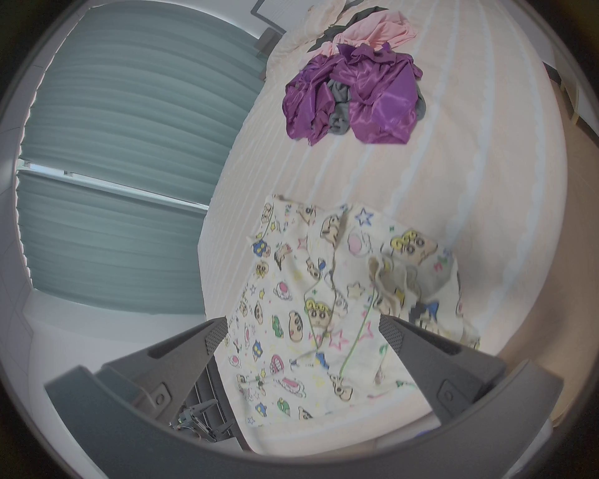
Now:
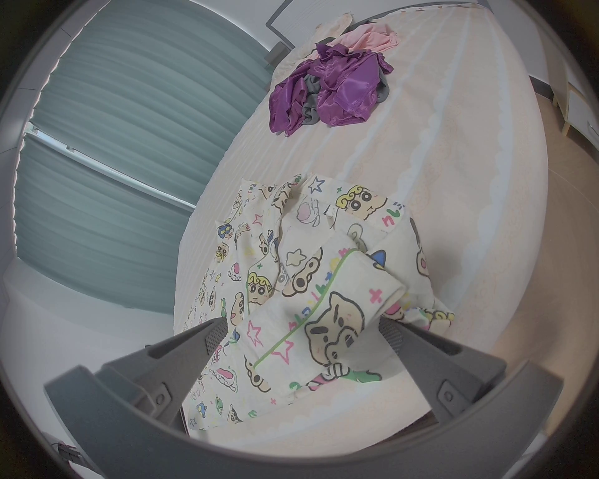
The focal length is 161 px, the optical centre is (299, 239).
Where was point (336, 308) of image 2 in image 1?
hidden
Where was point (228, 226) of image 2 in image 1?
[263, 243]
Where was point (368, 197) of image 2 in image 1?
[421, 243]
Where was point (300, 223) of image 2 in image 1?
[354, 257]
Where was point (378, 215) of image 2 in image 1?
[430, 261]
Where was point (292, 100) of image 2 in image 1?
[316, 110]
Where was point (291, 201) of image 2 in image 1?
[340, 232]
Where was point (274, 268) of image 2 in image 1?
[330, 294]
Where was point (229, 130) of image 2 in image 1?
[229, 126]
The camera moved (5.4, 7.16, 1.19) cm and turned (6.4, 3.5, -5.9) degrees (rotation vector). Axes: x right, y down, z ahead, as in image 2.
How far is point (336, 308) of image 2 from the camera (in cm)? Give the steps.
Same point in image 1: hidden, so can't triangulate
Depth by eye ~ 9.4 cm
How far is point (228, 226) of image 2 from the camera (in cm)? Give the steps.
Same point in image 1: (263, 243)
Lens distortion: small
With the camera's turn undone = (263, 243) rotated by (-6.4, -3.5, 5.9) degrees = (251, 257)
Shift in y = 257 - 226 = 31 px
Pixels from centre = 257 - 239 = 18 px
Depth = (focal length * move down - pixels from centre * move ahead) / shift = (161 * 7.16 - 18 * 1.19) / 31 = (1152.76 - 21.42) / 31 = 1131.34 / 31 = 36.5 cm
